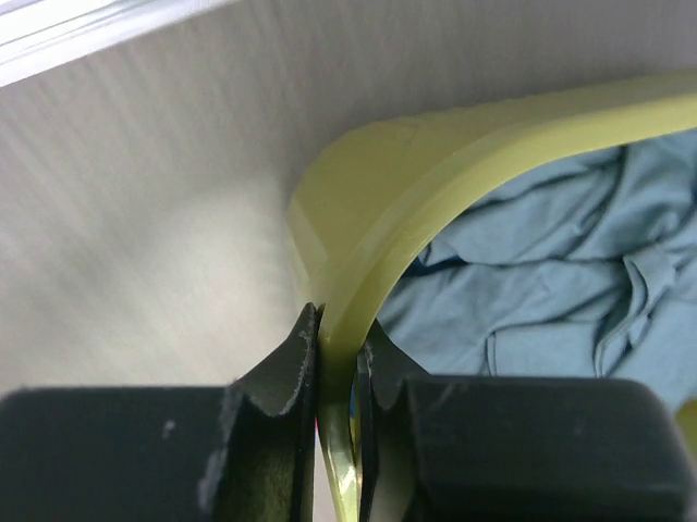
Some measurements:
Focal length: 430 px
### Camera distance of the spot at pixel (x=264, y=95)? I need it in mm.
Approximately 231 mm

### Quick one: depth of the spot at pixel (x=375, y=122)? I need it in mm.
Approximately 244 mm

### Estimate how far from the lens the spot at pixel (x=85, y=156) is. I need it in mm.
Approximately 216 mm

### What's the distance from my viewpoint to the spot at pixel (x=58, y=240)? I need it in mm.
Approximately 229 mm

### From the camera's point of view, is the spot at pixel (x=89, y=471) or the spot at pixel (x=630, y=218) farther away?
The spot at pixel (x=630, y=218)

### What's the depth of the spot at pixel (x=266, y=122) in this frame? I need it in mm.
Approximately 238 mm

### What distance separates the spot at pixel (x=85, y=156) from the spot at pixel (x=630, y=218)? I need it in mm.
Approximately 327 mm

### how far away is the spot at pixel (x=375, y=122) from the spot at pixel (x=89, y=471)
I need it in mm.
Approximately 237 mm

